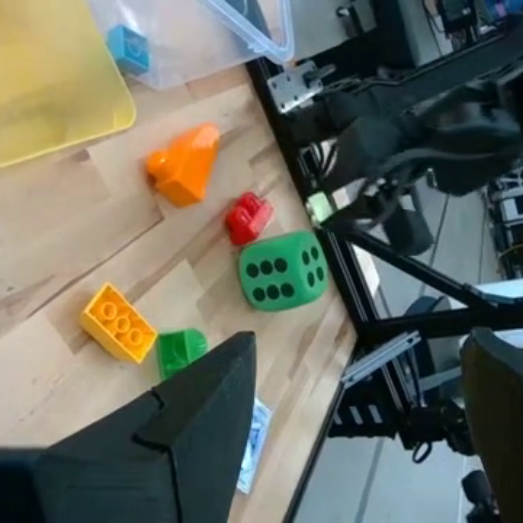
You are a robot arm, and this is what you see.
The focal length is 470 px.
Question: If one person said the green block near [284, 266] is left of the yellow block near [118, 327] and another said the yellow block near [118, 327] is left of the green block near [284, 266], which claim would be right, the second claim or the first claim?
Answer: The second claim.

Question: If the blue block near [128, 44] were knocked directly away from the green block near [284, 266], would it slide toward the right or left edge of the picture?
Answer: Left.

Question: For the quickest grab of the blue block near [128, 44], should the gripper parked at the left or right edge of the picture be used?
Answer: Left.

